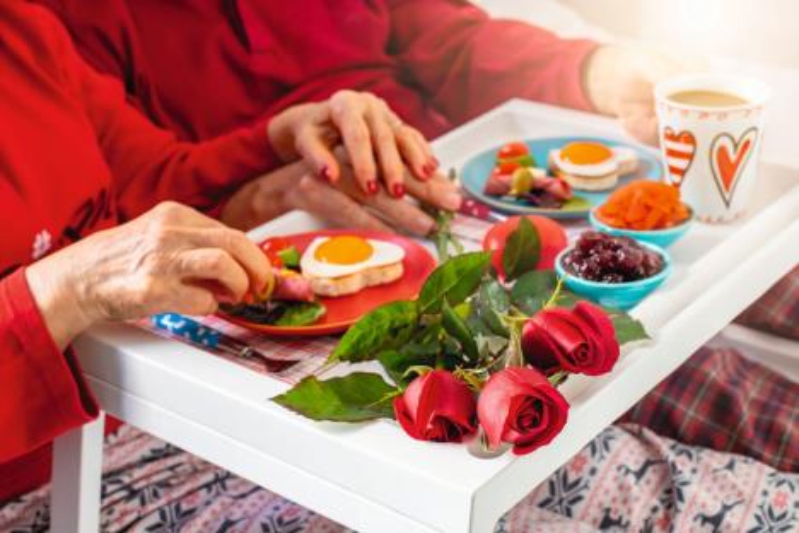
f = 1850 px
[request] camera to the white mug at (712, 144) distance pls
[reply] about 60.9 in
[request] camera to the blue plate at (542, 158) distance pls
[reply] about 68.2 in
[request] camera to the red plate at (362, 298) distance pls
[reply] about 56.7 in
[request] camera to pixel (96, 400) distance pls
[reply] about 54.5 in
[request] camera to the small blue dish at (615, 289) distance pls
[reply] about 56.0 in
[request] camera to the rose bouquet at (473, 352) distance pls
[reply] about 51.5 in
